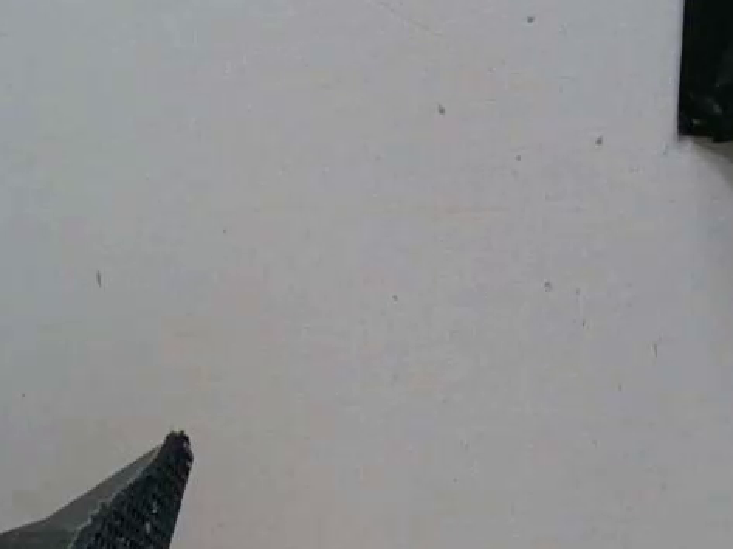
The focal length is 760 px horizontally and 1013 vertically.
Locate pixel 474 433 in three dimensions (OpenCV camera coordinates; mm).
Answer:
(82, 90, 556)

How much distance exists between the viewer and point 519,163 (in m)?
0.521

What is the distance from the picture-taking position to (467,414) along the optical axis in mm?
554

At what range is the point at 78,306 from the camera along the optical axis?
23.38 inches

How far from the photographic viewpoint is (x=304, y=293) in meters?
0.562

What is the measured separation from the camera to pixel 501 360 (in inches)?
21.39

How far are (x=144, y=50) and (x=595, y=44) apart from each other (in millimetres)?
309

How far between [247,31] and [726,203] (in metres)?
0.338

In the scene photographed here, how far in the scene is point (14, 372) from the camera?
2.007 ft

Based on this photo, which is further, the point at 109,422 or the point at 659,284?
the point at 109,422

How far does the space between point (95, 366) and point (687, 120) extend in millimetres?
454

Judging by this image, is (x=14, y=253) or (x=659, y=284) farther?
(x=14, y=253)

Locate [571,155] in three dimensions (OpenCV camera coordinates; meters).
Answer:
(0.140, -0.060, 0.514)

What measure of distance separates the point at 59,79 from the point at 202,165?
0.110 meters

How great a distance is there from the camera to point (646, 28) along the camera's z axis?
19.44 inches

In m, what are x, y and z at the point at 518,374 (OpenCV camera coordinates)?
(0.112, 0.055, 0.543)

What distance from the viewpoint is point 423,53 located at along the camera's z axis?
0.522 meters

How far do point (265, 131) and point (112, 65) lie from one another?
114mm

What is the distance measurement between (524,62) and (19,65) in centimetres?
35.6

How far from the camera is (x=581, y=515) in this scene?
55.0 cm
